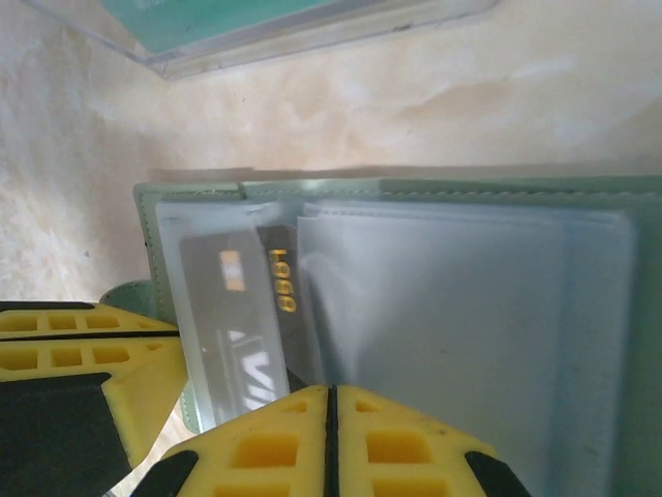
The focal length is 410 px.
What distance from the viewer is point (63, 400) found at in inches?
4.19

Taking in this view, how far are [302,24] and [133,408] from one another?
0.115m

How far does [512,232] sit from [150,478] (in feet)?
0.229

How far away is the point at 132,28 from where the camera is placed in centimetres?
10.8

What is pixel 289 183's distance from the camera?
0.108 metres

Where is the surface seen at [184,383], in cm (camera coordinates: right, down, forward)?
(-5.3, 4.7, 14.7)

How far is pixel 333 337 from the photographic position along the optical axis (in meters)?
0.102

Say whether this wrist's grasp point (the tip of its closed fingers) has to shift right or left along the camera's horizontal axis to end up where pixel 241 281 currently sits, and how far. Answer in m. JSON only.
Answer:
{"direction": "left", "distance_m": 0.026}

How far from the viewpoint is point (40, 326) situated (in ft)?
0.431

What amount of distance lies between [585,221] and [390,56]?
0.161 feet

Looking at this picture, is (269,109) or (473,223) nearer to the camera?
(473,223)

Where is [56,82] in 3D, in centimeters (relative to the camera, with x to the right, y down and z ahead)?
(-12.4, -7.7, 18.2)

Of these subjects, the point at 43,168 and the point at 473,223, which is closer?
the point at 473,223

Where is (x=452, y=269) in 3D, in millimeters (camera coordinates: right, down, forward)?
(24, 3, 80)

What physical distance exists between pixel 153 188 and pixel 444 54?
0.376 feet

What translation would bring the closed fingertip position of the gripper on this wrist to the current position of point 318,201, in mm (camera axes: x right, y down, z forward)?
(-4, -48, 5)

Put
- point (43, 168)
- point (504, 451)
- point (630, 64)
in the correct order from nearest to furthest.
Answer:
point (630, 64) < point (504, 451) < point (43, 168)

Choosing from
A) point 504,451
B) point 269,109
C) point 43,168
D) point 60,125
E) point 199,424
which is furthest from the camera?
point 43,168

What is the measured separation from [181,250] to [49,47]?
12.7cm

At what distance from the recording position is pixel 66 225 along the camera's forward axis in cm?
21.4

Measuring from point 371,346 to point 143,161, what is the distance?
0.113m

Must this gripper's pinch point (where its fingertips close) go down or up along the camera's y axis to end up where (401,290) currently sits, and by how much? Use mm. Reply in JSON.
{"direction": "up", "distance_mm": 27}

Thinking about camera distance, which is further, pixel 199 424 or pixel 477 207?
pixel 199 424

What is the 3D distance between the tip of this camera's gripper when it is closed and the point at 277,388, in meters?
0.026

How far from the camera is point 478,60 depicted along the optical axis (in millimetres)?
73

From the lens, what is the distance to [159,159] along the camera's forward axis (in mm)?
145

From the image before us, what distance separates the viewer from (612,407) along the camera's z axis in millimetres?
69
